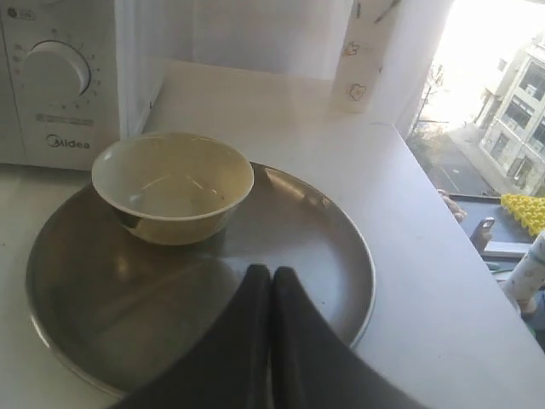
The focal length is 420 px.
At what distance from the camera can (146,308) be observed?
0.308 metres

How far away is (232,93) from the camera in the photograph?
0.664 metres

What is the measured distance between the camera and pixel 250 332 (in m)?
0.081

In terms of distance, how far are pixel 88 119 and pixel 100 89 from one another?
33mm

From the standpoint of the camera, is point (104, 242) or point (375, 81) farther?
point (375, 81)

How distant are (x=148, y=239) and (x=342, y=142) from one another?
327mm

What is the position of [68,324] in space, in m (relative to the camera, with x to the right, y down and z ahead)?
(-0.136, 0.092, 0.284)

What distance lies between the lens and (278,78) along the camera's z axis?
0.747 m

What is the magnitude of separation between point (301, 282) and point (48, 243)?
201 millimetres

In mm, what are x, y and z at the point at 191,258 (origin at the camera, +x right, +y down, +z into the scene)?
(-68, 61, 355)

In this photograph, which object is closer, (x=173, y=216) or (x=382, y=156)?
(x=173, y=216)

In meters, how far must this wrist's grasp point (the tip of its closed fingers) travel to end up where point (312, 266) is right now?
0.252

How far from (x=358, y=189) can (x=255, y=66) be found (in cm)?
44.7

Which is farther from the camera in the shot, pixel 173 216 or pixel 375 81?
pixel 375 81

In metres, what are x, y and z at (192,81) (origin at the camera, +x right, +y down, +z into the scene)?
(-0.127, -0.169, 0.678)

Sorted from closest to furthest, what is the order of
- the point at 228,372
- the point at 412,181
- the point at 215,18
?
the point at 228,372, the point at 412,181, the point at 215,18

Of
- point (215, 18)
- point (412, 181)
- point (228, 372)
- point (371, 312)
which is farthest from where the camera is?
point (215, 18)

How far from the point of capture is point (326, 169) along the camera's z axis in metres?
0.515

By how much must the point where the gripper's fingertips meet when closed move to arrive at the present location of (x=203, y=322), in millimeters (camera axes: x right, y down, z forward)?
(-49, 67, 185)

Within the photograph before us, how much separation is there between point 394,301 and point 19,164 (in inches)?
14.35

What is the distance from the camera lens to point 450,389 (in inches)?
11.58

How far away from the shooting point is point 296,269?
1.183ft

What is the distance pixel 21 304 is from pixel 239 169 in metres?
0.200

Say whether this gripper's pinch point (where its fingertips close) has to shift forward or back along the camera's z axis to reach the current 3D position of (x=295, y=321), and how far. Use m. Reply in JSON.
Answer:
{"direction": "back", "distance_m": 0.034}

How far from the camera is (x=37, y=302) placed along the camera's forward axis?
11.26 inches

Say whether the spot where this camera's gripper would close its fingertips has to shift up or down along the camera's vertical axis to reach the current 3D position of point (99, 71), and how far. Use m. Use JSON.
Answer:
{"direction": "up", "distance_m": 0.126}

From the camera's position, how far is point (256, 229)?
397 mm
